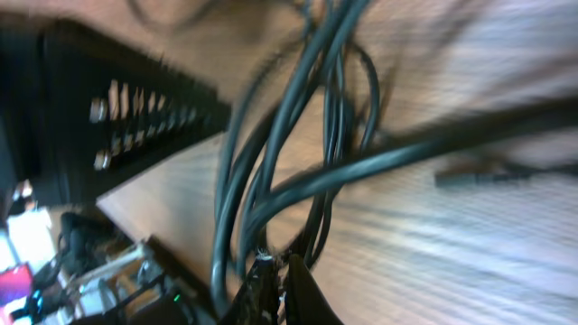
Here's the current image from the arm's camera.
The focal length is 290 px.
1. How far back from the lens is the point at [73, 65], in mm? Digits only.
96
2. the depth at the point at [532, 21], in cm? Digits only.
10.6
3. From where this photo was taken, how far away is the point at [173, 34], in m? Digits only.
0.271
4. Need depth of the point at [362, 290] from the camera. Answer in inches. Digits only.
7.8
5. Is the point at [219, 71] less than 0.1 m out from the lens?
No.
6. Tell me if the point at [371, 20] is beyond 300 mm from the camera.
No.
